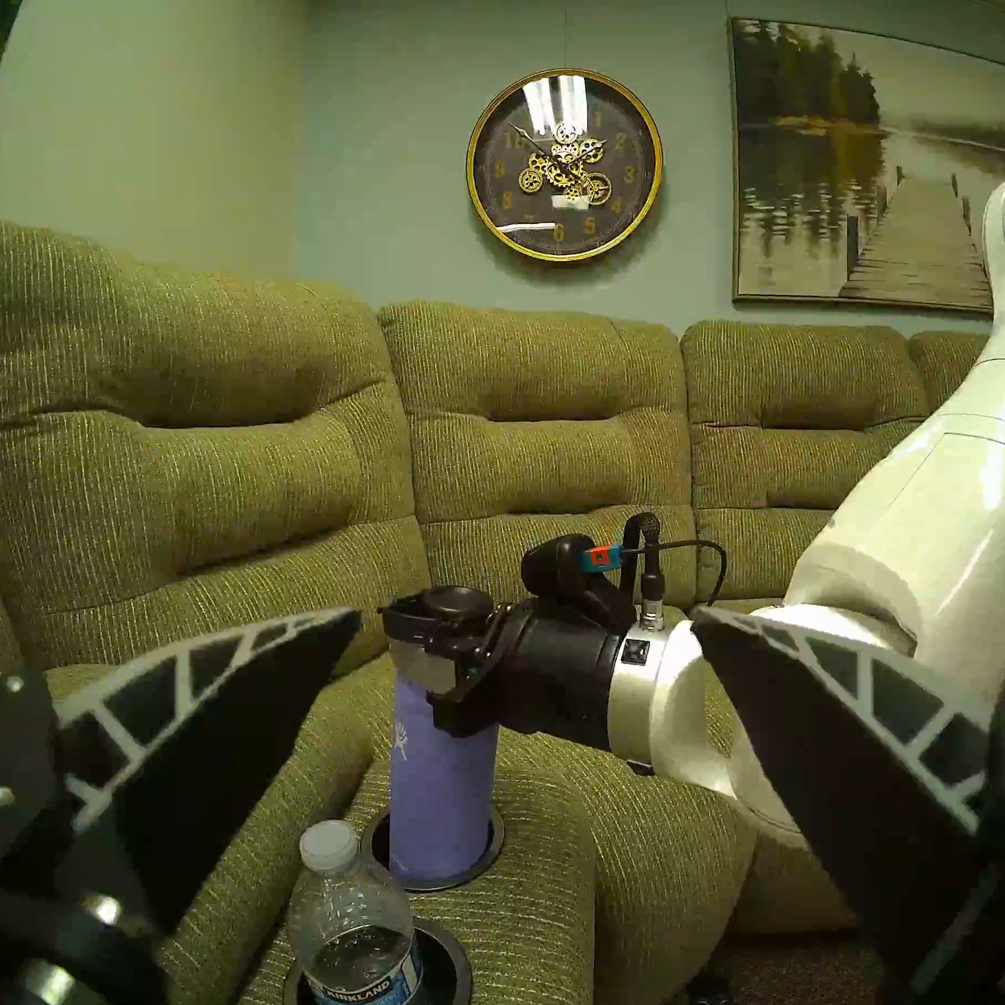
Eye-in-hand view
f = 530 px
Input: Quick one: is the round gold-rimmed clock under 30 centimetres wide?
Output: nope
Input: Estimate the camera's range to the round gold-rimmed clock.
Output: about 157.9 centimetres
